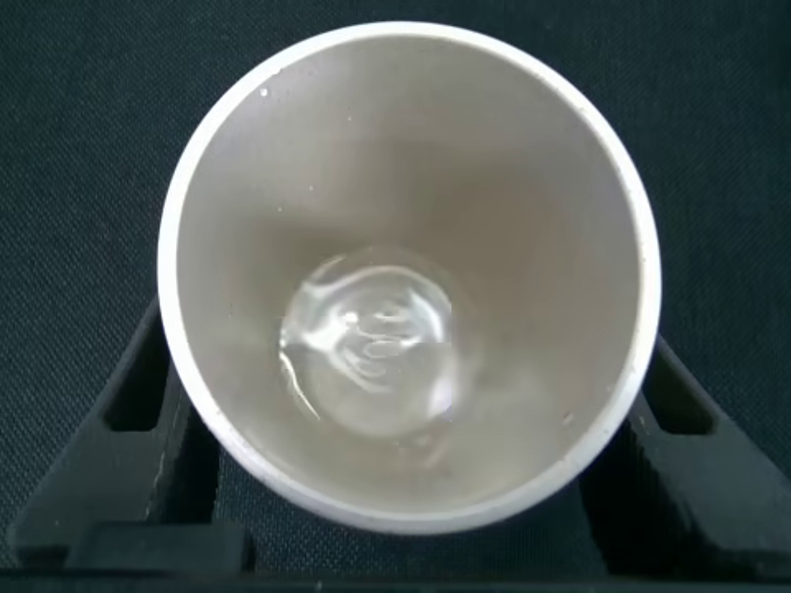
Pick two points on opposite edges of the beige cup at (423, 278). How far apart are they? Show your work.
Physical size ≈ 7.0 cm
Opposite edges: (159, 278), (659, 278)
Size in pixels = 659 - 159 = 500 px
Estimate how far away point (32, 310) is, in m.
0.180
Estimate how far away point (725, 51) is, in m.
0.205
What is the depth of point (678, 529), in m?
0.070
